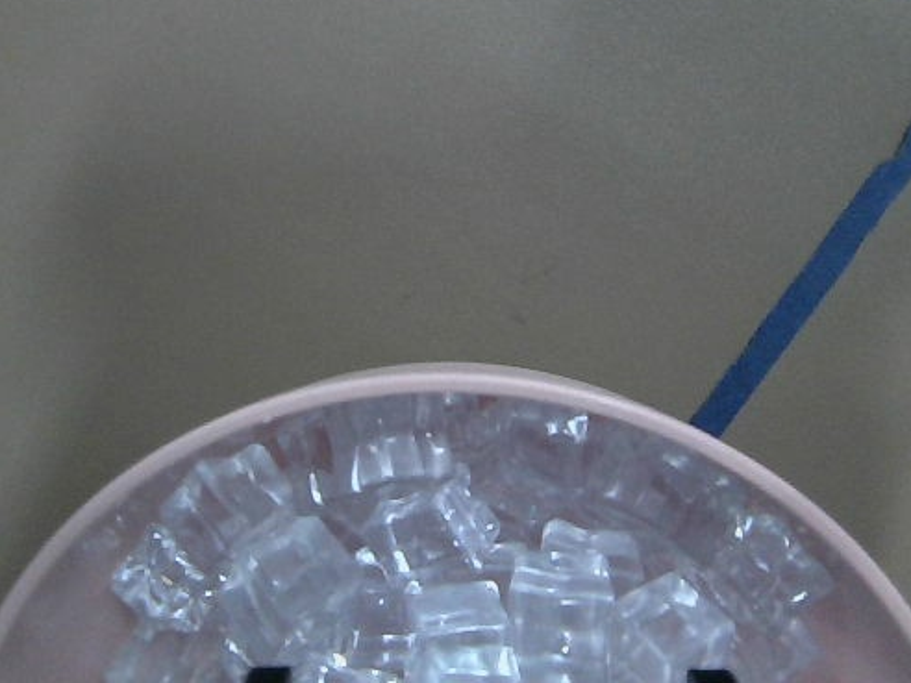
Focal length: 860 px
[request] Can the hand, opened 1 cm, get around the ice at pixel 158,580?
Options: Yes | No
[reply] No
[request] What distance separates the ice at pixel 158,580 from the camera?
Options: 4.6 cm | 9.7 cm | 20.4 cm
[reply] 20.4 cm
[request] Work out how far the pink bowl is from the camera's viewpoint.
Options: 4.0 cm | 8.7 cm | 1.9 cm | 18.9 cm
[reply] 18.9 cm
